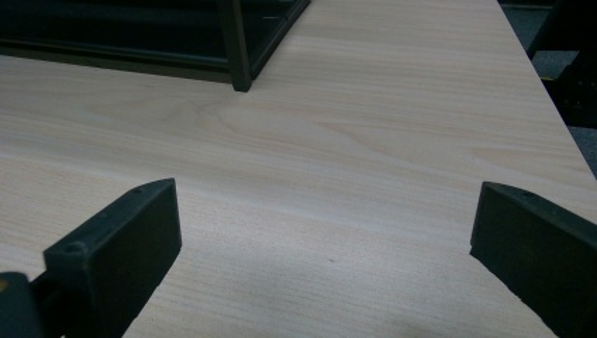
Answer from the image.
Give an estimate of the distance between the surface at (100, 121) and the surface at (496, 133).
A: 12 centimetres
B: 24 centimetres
B
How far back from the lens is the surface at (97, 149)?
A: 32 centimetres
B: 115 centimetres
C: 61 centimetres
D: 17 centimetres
D
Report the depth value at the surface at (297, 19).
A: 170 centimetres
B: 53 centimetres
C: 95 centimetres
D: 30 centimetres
D
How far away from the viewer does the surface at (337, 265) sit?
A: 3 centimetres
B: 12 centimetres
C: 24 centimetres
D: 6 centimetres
B
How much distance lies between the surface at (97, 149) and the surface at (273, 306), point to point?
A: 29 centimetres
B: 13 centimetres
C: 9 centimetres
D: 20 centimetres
B
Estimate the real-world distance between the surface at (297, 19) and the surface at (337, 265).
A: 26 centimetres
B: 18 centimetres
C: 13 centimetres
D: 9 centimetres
A
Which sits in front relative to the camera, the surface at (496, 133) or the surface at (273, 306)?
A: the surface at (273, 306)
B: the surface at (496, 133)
A
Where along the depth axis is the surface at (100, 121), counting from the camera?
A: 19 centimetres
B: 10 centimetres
A
